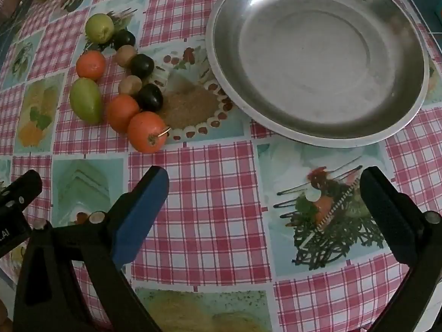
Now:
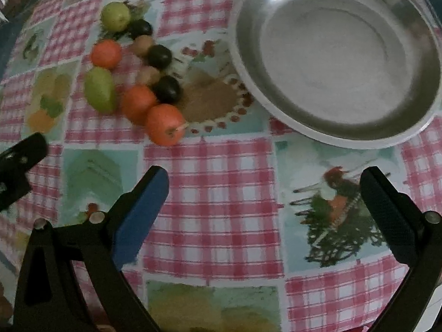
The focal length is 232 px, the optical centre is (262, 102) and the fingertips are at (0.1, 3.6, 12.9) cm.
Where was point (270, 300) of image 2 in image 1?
[259, 305]
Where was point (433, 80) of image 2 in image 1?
[417, 75]
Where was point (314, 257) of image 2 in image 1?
[301, 259]
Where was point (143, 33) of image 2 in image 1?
[126, 43]
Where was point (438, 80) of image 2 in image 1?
[422, 74]
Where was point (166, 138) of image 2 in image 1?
[148, 145]
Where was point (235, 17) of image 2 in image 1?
[213, 24]
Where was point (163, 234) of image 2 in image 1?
[149, 241]
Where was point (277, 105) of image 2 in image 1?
[256, 108]
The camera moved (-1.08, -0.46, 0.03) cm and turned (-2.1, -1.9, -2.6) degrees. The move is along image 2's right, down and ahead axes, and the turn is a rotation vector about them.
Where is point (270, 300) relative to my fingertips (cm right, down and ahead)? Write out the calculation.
Same point in image 1: (259, 305)
Lens distortion: too large to triangulate
Depth: about 13.5 cm
Right of the camera: about 0.6 cm
Down from the camera: about 15.7 cm
From the fingertips = (right, down, depth) - fingertips = (0.6, 15.7, 13.5) - (0.1, 3.6, 12.9) = (0.5, 12.1, 0.6) cm
Is that point where the fingertips would close? no
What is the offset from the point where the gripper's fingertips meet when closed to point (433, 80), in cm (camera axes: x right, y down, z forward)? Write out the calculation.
Same point in image 1: (417, 75)
Lens distortion: too large to triangulate
Depth: about 19.1 cm
Right of the camera: about 17.6 cm
Down from the camera: about -2.3 cm
From the fingertips = (right, down, depth) - fingertips = (17.6, -2.3, 19.1) - (0.1, 3.6, 12.9) = (17.5, -5.9, 6.2) cm
Is that point where the fingertips would close? no
